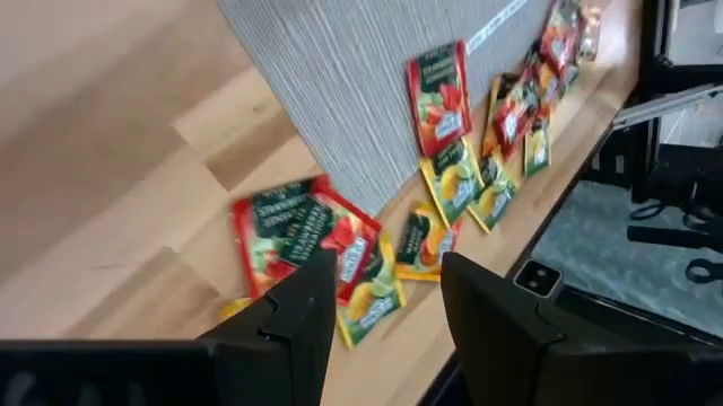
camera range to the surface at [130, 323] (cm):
17.9
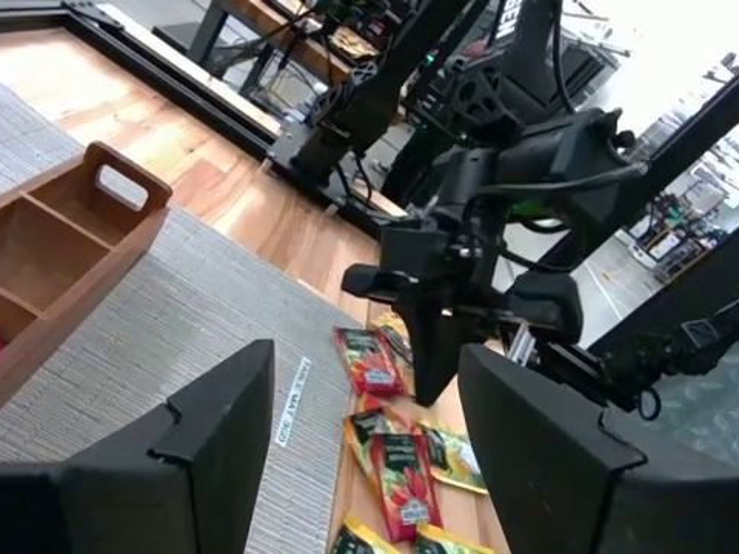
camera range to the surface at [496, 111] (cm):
38.5
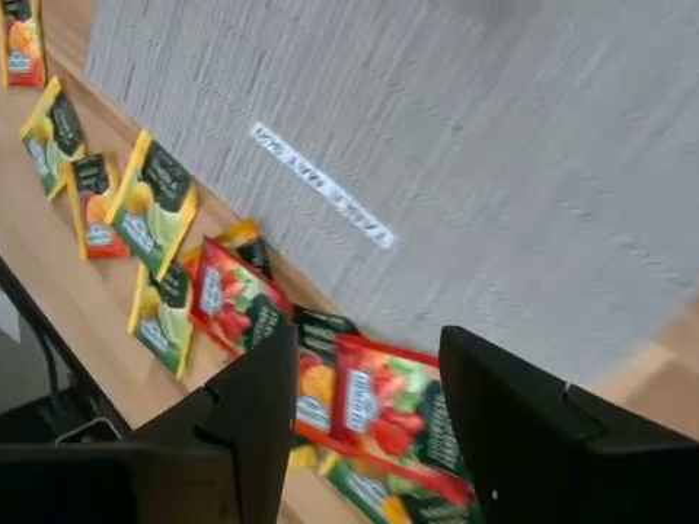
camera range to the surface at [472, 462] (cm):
8.9
